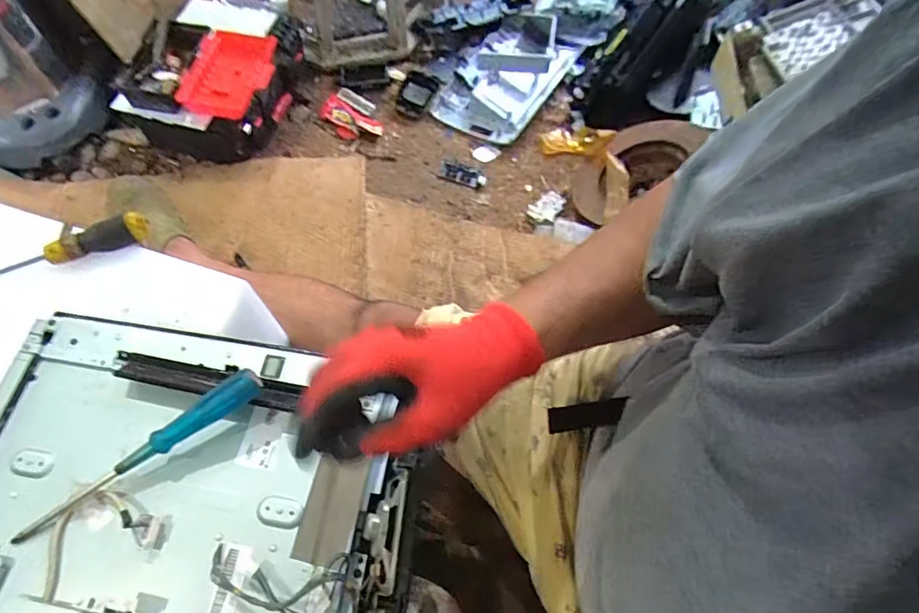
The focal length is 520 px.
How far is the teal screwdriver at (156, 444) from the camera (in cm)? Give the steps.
Edge pixels: (20, 543), (254, 373)
Actual size across the view ≈ 25.5 cm
Size in pixels = √((254 - 20)² + (543 - 373)²) = 289 px
Distance = focal length × actual size / size in pixels = 520 × 25.5 / 289 = 45.9 cm
